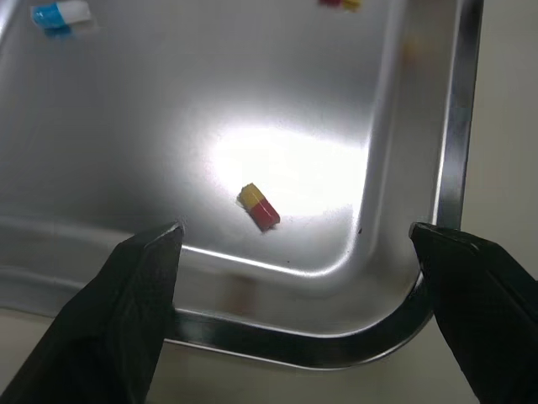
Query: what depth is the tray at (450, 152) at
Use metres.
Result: Maybe 0.115 m.
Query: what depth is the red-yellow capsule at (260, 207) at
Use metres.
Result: Maybe 0.125 m.
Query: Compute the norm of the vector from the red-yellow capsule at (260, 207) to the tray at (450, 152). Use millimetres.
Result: They're about 70 mm apart.
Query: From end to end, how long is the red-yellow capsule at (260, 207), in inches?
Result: About 0.8 in, I think.
